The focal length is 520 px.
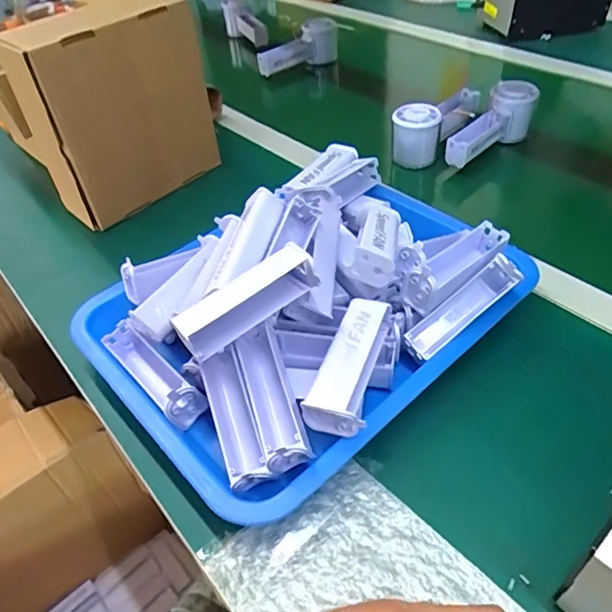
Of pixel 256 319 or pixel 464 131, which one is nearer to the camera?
pixel 256 319

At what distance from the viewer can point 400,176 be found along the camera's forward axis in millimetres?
680

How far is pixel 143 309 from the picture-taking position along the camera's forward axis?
403mm

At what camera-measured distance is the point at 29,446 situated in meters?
0.80

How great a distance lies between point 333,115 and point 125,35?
0.59m

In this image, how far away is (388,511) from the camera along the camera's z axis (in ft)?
1.09

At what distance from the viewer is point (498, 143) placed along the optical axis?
66.7 cm

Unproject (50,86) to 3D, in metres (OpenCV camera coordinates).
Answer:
(-0.260, -0.223, 0.533)

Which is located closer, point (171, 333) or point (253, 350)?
point (253, 350)

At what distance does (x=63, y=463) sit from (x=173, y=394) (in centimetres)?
49.6

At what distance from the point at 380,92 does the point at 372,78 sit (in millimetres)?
54

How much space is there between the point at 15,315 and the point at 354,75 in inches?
34.08

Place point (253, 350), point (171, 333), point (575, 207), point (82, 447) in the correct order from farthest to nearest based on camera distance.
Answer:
point (575, 207), point (82, 447), point (171, 333), point (253, 350)

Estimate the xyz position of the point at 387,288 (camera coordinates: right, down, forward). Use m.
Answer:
(0.065, -0.014, 0.417)

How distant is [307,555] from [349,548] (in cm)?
2.6

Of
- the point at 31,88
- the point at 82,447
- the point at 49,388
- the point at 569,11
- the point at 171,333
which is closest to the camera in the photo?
the point at 171,333

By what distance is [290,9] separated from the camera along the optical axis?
1301mm

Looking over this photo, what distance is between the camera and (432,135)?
24.95 inches

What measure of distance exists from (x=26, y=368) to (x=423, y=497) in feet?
3.65

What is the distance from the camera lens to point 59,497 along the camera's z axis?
2.561 feet

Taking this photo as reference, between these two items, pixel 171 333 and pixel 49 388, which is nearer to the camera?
pixel 171 333

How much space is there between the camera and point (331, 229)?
43.1 cm

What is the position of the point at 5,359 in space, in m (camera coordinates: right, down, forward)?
(-0.678, 0.120, 1.181)
